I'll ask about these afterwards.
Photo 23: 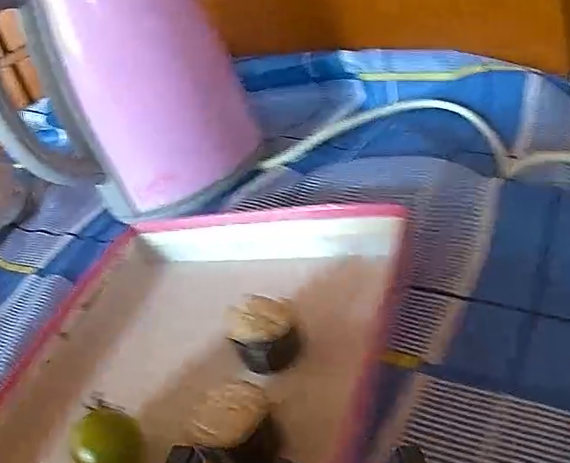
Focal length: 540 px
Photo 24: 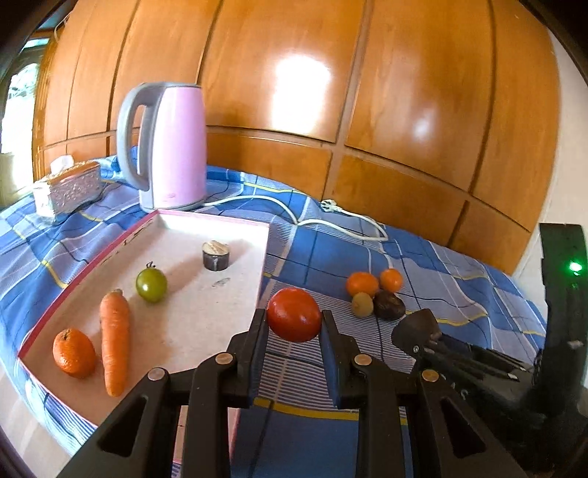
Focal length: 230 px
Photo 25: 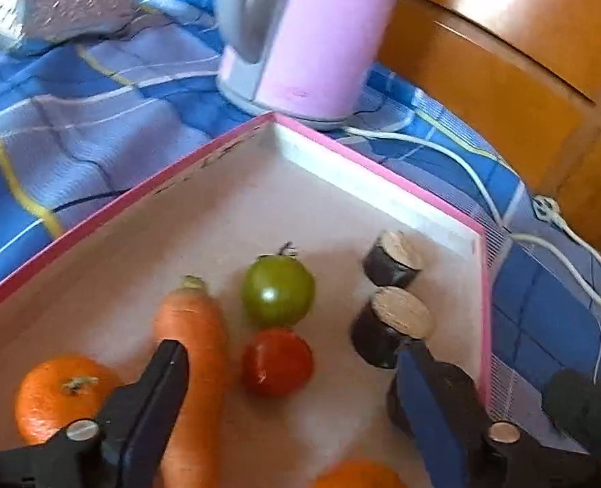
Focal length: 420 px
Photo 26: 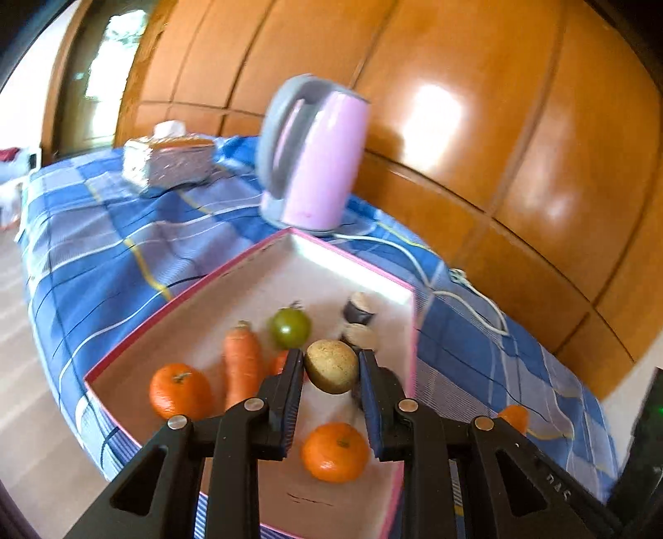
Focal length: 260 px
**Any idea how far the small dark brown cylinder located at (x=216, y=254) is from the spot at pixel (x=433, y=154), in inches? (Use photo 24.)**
21.5 inches

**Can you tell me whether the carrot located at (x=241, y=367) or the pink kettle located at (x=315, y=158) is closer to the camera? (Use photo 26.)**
the carrot

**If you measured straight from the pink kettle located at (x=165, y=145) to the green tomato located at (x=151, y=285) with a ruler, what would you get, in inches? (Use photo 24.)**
10.2 inches

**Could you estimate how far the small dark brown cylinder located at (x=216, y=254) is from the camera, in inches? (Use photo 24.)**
9.7 inches

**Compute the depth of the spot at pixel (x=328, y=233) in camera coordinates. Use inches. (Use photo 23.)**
11.8 inches

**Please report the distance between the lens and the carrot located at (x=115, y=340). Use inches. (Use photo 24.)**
4.8 inches

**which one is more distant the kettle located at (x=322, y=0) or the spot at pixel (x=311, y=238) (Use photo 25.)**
the kettle located at (x=322, y=0)

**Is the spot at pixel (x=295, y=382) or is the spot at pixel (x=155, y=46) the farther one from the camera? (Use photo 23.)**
the spot at pixel (x=155, y=46)

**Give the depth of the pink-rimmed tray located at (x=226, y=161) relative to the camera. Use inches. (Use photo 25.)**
10.8 inches

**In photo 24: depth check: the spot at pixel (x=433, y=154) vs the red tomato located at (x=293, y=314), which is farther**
the spot at pixel (x=433, y=154)

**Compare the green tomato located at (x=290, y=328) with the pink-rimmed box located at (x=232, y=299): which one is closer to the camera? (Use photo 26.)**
the green tomato

